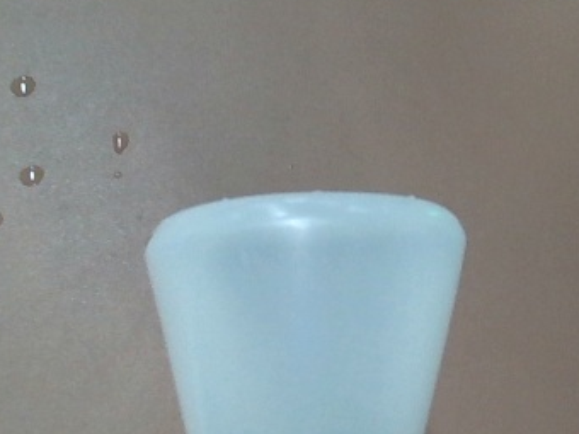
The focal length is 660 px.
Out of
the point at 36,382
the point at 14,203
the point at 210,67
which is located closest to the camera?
the point at 36,382

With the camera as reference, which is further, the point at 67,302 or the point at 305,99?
the point at 305,99

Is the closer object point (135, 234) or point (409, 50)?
point (135, 234)

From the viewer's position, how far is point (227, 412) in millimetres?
123

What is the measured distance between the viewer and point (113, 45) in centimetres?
35.2

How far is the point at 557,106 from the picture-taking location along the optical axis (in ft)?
1.211

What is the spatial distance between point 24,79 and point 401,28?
19.8 centimetres

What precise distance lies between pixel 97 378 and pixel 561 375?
0.228 metres

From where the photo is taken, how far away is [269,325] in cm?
12.0

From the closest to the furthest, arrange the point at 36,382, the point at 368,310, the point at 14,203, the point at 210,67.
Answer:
the point at 368,310
the point at 36,382
the point at 14,203
the point at 210,67

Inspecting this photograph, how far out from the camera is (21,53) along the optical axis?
346 millimetres

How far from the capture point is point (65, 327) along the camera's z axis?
0.312 metres

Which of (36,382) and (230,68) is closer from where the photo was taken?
(36,382)

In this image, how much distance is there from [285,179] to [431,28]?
126 millimetres

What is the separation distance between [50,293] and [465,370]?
0.202 meters

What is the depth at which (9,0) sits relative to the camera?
35.3cm

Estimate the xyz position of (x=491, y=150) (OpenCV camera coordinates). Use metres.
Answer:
(0.112, -0.037, 0.357)

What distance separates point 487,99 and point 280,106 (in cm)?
11.7

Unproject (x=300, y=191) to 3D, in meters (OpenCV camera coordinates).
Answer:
(0.006, -0.013, 0.339)

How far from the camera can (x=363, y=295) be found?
12.1 cm

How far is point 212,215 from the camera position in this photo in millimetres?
127

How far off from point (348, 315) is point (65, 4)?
294mm

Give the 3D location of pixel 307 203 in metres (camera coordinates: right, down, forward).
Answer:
(0.004, -0.002, 0.123)
